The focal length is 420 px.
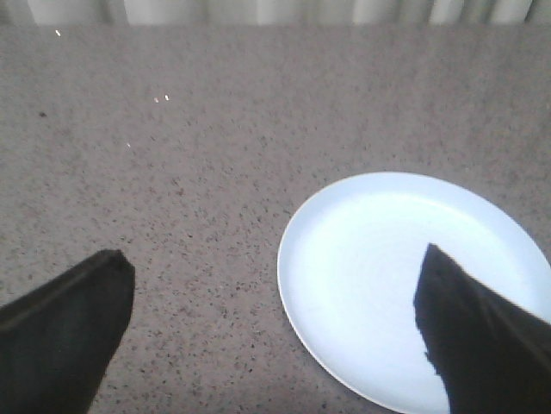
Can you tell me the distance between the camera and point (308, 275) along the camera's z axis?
1.002ft

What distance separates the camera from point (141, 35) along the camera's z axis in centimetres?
55.9

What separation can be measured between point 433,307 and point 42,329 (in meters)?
0.085

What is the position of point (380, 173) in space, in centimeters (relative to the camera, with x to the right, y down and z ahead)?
(8.6, -1.2, 34.9)

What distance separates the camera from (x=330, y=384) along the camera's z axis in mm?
256

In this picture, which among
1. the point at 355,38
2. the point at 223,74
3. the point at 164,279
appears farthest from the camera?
the point at 355,38

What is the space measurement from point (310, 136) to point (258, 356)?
21.8cm

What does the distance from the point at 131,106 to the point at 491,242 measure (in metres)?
0.363

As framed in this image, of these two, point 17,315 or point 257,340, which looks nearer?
point 17,315

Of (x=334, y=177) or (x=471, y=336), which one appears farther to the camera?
(x=334, y=177)

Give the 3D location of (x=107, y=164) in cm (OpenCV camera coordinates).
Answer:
(-15.4, -2.1, 38.7)

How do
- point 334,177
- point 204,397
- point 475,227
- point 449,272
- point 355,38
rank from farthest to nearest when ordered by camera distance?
1. point 355,38
2. point 334,177
3. point 475,227
4. point 204,397
5. point 449,272

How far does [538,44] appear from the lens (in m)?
0.534

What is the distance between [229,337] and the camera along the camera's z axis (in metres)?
0.275

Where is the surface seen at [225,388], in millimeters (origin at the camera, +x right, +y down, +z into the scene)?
(-31, 119, 253)

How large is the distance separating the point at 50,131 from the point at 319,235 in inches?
11.39

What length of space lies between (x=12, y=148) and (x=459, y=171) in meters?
0.414

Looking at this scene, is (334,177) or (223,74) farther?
(223,74)

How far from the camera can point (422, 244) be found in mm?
325

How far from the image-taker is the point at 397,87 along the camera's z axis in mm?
471

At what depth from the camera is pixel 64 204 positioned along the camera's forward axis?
0.354 meters

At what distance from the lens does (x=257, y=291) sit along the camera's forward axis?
0.298m

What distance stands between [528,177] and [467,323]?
337mm
